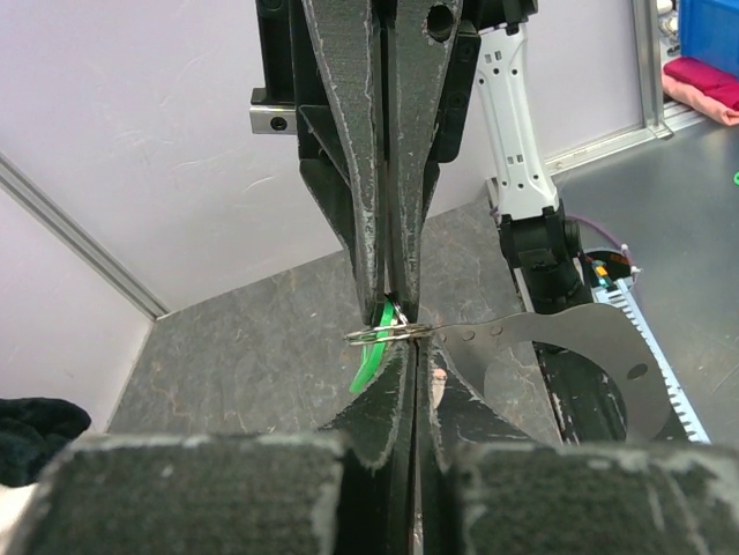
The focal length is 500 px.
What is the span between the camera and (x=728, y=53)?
0.717 m

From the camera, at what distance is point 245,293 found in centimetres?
97.9

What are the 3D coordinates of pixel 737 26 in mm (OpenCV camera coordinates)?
(541, -371, 675)

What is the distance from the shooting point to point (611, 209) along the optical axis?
0.701m

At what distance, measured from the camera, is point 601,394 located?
51.6cm

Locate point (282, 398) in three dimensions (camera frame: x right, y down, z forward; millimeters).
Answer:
(-123, 174, 735)

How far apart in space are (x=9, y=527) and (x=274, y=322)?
455 millimetres

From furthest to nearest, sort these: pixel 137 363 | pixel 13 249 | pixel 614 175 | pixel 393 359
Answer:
pixel 137 363, pixel 13 249, pixel 614 175, pixel 393 359

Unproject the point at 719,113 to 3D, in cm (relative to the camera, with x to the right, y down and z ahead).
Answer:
(53.8, -25.2, 70.7)

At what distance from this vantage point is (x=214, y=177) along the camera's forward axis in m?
0.893

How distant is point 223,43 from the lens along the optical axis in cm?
75.1

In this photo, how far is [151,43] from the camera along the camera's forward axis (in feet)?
2.479

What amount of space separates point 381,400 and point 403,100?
0.080 m

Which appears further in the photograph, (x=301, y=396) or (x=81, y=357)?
(x=81, y=357)

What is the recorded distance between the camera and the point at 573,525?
28 mm

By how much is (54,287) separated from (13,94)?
309 millimetres

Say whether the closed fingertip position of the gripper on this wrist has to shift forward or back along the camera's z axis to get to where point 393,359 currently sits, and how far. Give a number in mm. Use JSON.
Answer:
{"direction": "back", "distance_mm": 27}

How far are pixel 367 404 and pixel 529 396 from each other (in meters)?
0.512

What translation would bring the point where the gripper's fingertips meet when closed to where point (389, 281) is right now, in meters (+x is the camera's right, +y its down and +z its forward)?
(-0.009, -0.018, -0.010)

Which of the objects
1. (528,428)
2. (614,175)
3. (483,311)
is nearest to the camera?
(528,428)

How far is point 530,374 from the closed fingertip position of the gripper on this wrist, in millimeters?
474

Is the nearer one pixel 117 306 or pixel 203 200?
pixel 203 200

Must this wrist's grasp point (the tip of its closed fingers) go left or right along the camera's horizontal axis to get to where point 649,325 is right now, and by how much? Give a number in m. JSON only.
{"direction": "right", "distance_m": 0.311}

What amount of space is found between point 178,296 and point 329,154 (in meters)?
0.989

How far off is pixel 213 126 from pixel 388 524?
863mm

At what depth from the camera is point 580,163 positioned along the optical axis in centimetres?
80.7

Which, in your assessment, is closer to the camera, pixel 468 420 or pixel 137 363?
pixel 468 420
